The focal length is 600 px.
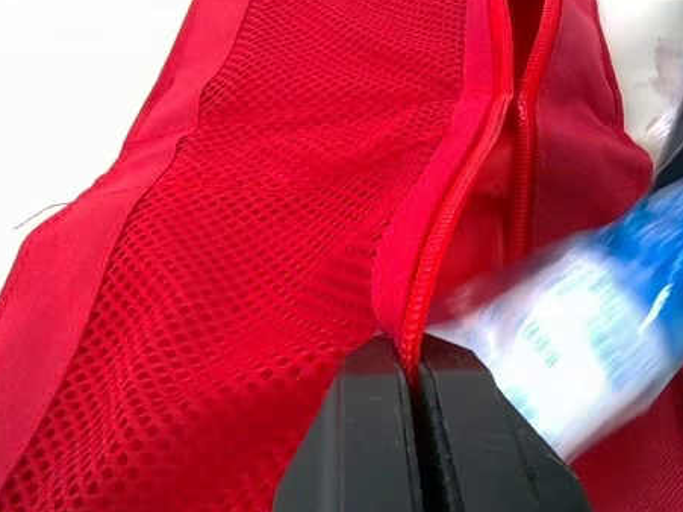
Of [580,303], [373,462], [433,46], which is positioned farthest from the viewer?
[433,46]

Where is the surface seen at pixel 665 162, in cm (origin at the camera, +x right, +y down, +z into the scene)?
(7.1, -2.0, 12.9)

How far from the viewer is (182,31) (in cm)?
22.9

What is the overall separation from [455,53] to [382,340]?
123 mm

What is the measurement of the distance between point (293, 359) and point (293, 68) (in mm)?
111

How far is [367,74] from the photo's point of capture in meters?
0.184

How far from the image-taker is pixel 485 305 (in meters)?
0.115

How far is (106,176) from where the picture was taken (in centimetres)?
18.9

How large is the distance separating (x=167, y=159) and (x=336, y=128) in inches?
1.97

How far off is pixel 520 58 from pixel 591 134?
29 mm

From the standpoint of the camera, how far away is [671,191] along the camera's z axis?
12.4 centimetres

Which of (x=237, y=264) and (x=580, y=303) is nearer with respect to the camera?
(x=580, y=303)

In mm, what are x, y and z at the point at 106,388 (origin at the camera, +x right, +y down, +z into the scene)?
(-49, 28, 122)

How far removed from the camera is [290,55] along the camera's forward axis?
0.639 ft

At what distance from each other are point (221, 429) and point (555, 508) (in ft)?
0.213

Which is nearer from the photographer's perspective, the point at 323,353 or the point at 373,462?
the point at 373,462

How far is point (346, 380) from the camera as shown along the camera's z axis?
0.241 feet

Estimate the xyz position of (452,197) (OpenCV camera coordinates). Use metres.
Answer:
(0.021, -0.011, 0.112)

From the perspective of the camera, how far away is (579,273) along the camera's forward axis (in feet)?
0.369

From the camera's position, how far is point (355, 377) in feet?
0.244

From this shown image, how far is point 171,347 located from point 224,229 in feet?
0.119

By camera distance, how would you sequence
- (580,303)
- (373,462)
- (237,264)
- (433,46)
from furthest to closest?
(433,46) → (237,264) → (580,303) → (373,462)

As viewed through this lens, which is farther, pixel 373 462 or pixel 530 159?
pixel 530 159
